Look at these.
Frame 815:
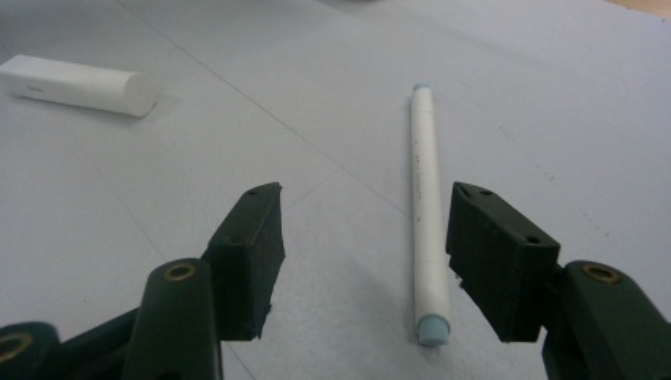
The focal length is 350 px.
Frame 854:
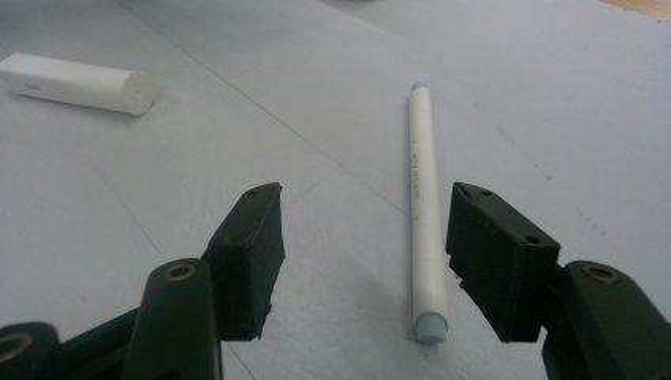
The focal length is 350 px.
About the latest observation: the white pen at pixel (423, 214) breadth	1.2 centimeters
